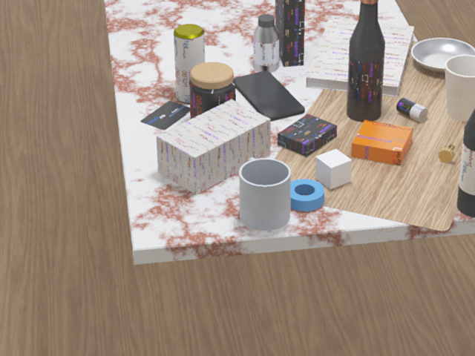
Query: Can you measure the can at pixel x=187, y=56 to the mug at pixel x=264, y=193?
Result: About 0.40 m
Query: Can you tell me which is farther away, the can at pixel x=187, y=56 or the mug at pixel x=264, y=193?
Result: The can
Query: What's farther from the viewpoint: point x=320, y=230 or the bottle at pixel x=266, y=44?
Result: The bottle at pixel x=266, y=44
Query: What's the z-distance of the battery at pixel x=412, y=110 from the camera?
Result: About 2.16 m
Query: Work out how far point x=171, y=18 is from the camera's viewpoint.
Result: About 2.51 m
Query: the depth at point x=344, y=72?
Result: About 2.27 m
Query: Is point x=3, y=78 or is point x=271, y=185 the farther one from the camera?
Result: Point x=3, y=78
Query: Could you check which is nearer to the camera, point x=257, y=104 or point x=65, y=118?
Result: Point x=257, y=104
